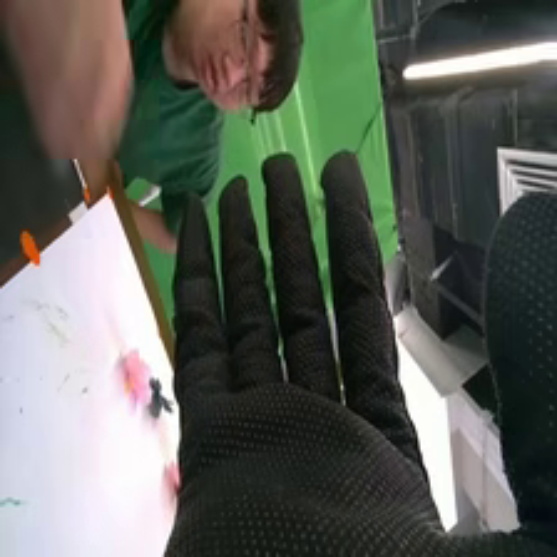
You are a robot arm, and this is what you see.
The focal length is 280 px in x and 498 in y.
Any pink bloom in view? yes
